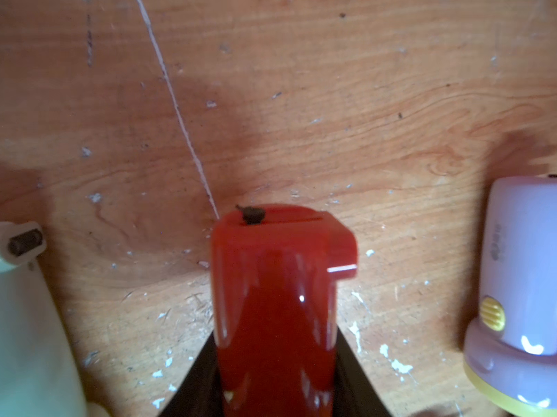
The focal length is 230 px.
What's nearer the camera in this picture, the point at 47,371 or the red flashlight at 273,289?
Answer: Should be the red flashlight at 273,289.
